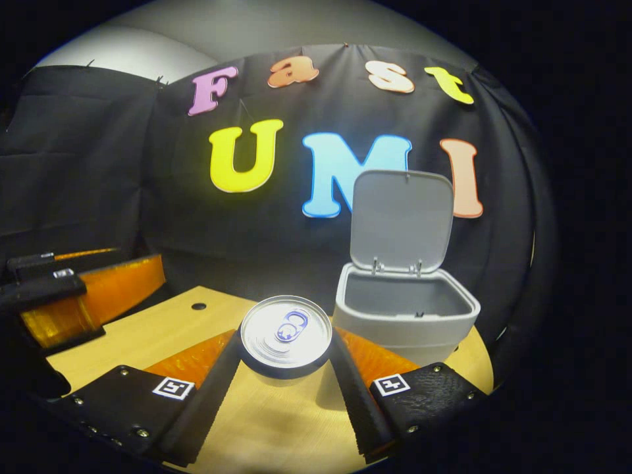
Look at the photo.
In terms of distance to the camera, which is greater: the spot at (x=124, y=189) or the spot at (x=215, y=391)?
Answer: Of the spot at (x=124, y=189) and the spot at (x=215, y=391), the one with the larger depth is the spot at (x=124, y=189).
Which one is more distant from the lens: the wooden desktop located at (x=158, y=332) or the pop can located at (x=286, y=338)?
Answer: Between the wooden desktop located at (x=158, y=332) and the pop can located at (x=286, y=338), the more distant from the lens is the wooden desktop.
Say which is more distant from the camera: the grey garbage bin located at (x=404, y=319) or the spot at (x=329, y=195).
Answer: Of the two, the grey garbage bin located at (x=404, y=319) and the spot at (x=329, y=195), the farther is the spot at (x=329, y=195).
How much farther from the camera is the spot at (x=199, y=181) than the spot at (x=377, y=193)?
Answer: The distance from the camera to the spot at (x=199, y=181) exceeds that to the spot at (x=377, y=193) by 33.6 cm.
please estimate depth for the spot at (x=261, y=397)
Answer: In camera coordinates, the spot at (x=261, y=397) has a depth of 27.3 cm.
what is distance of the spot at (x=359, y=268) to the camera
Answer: Relative to the camera, the spot at (x=359, y=268) sits at a depth of 38.3 cm.
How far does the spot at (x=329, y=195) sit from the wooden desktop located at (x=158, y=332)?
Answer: The Euclidean distance from the wooden desktop located at (x=158, y=332) to the spot at (x=329, y=195) measures 66.7 cm.
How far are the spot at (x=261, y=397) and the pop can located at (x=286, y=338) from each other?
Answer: The 3D distance between the spot at (x=261, y=397) and the pop can located at (x=286, y=338) comes to 32.3 cm.
